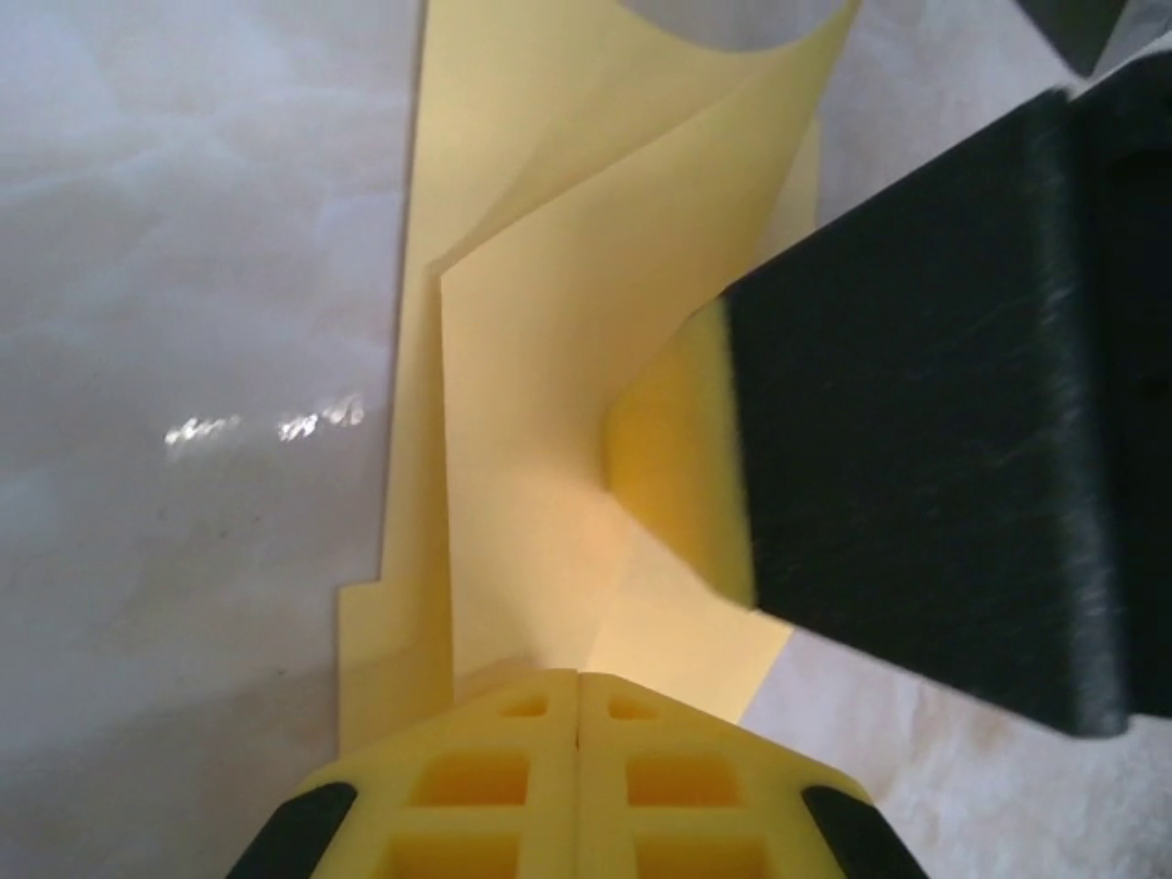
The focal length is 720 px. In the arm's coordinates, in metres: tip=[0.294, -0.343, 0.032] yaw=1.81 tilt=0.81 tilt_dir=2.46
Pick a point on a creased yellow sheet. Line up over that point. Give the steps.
Creased yellow sheet: at (605, 160)
Going straight down, the gripper lands at: (498, 672)
Offset right in the picture ≈ 0.020 m
Offset up in the picture ≈ 0.082 m
Picture right, in the arm's axes = (cos(yaw), sin(yaw)) = (cos(1.81), sin(1.81)) = (-0.237, 0.972)
Picture up, in the arm's axes = (-sin(yaw), cos(yaw)) = (-0.972, -0.237)
Move = offset right * picture right + offset up * picture up = 0.020 * (-0.237, 0.972) + 0.082 * (-0.972, -0.237) = (-0.084, 0.000) m
New position = tip + move = (0.294, -0.343) + (-0.084, 0.000) = (0.210, -0.343) m
Length of the move = sqrt((-0.084)^2 + 0.000^2) = 0.084 m
Already lined up (within 0.02 m)? 0.084 >= 0.02, so no
